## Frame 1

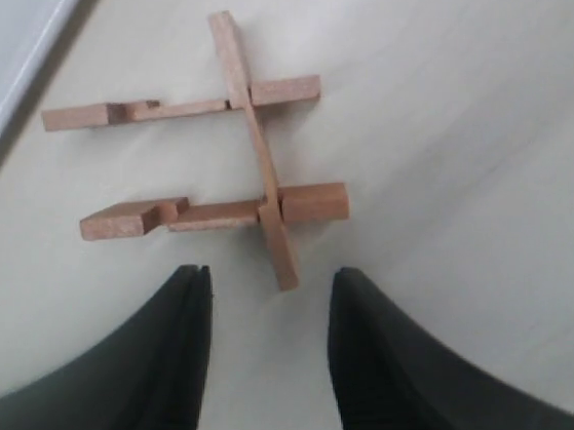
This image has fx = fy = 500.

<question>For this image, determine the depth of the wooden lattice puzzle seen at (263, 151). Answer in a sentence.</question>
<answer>The z-distance from the camera to the wooden lattice puzzle seen at (263, 151) is 0.140 metres.</answer>
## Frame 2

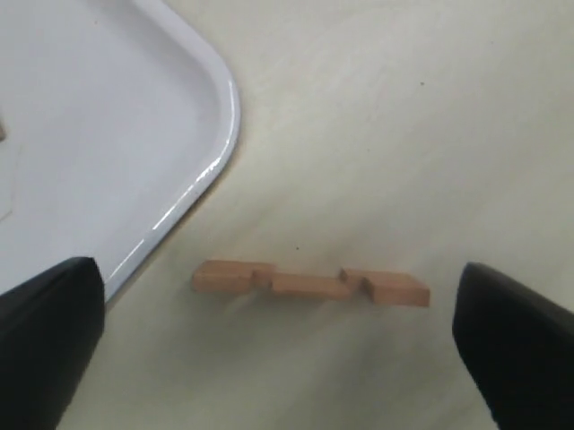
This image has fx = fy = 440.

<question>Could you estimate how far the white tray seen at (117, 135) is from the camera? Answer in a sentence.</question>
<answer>The distance between the camera and the white tray seen at (117, 135) comes out to 0.159 metres.</answer>
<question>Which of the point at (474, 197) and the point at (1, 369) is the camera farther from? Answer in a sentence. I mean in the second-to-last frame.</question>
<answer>Of the two, the point at (474, 197) and the point at (1, 369), the farther is the point at (1, 369).</answer>
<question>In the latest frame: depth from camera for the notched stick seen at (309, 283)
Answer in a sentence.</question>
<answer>The camera sees the notched stick seen at (309, 283) at a depth of 0.151 metres.</answer>
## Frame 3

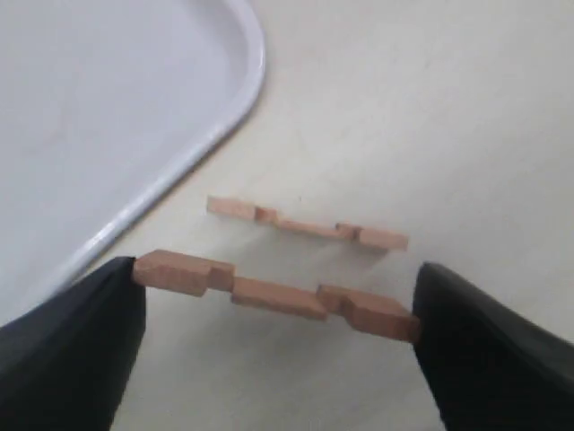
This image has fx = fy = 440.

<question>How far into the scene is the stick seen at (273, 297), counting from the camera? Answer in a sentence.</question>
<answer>The stick seen at (273, 297) has a depth from the camera of 0.118 metres.</answer>
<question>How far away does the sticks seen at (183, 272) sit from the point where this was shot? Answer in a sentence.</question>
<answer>From where the picture was taken, the sticks seen at (183, 272) are about 0.112 metres away.</answer>
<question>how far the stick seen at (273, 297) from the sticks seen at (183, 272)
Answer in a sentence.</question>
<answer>Measured in 3D, the distance from the stick seen at (273, 297) to the sticks seen at (183, 272) is 0.025 metres.</answer>
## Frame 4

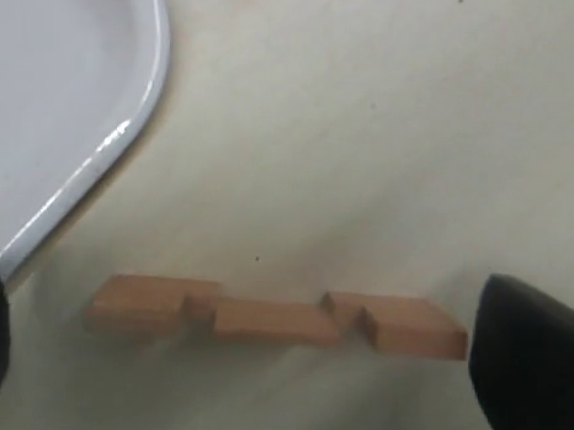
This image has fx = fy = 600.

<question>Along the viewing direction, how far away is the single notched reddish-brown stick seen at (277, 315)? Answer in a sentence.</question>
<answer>The single notched reddish-brown stick seen at (277, 315) sits 0.133 metres from the camera.</answer>
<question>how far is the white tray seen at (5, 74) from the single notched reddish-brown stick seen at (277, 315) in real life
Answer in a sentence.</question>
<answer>Measured point to point, the single notched reddish-brown stick seen at (277, 315) and the white tray seen at (5, 74) are 0.081 metres apart.</answer>
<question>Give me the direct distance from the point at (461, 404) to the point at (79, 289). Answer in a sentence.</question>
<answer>The distance from the point at (461, 404) to the point at (79, 289) is 0.092 metres.</answer>
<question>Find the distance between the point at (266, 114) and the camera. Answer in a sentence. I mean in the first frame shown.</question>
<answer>The distance between the lens and the point at (266, 114) is 0.151 metres.</answer>
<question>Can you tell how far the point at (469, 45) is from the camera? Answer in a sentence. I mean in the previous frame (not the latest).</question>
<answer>Along the camera's viewing axis, the point at (469, 45) is 0.184 metres out.</answer>
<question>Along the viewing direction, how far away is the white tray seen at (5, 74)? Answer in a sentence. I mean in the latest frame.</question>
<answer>The depth of the white tray seen at (5, 74) is 0.131 metres.</answer>
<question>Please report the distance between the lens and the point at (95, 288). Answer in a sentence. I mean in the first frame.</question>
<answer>The camera sees the point at (95, 288) at a depth of 0.167 metres.</answer>
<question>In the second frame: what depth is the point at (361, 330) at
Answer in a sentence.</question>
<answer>Looking through the camera, the point at (361, 330) is about 0.160 metres away.</answer>
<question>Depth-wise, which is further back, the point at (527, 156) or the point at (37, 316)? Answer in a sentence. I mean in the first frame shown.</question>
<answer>When the point at (527, 156) and the point at (37, 316) are compared by camera distance, the farther is the point at (37, 316).</answer>
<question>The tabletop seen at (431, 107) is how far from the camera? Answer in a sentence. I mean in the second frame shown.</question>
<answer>The depth of the tabletop seen at (431, 107) is 0.159 metres.</answer>
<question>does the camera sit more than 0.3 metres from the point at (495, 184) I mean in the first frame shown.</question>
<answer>no</answer>
